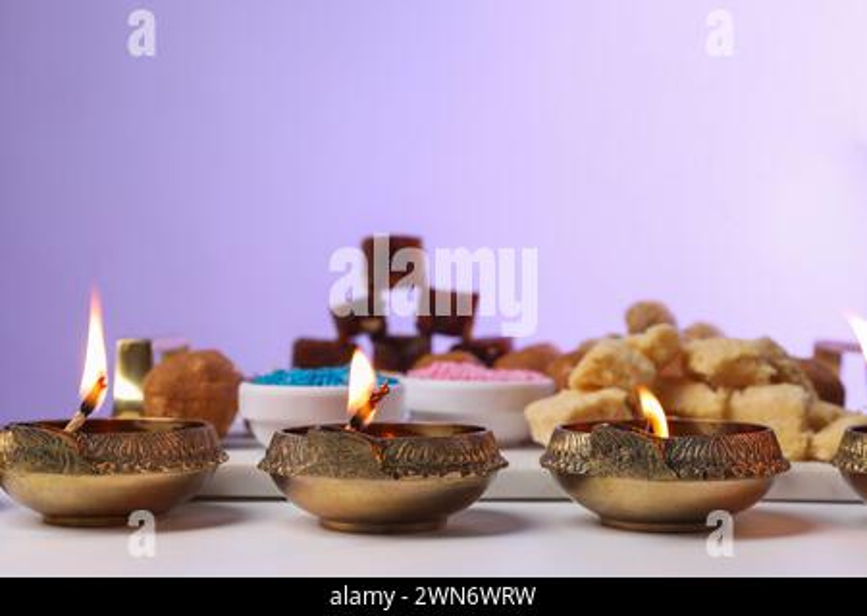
- What length does the blurred white bowl seen at (305,407) have?
1) 40 mm
2) 69 mm
- 2) 69 mm
- How far should the jaws open to grab the lit diya lamp seen at (382,466)?
1) 386 mm
2) 83 mm
3) 139 mm
4) 231 mm
- 2) 83 mm
- Give the depth of the blurred white bowl seen at (305,407) relative to the camera.
1) 210 mm
2) 438 mm
3) 911 mm
- 3) 911 mm
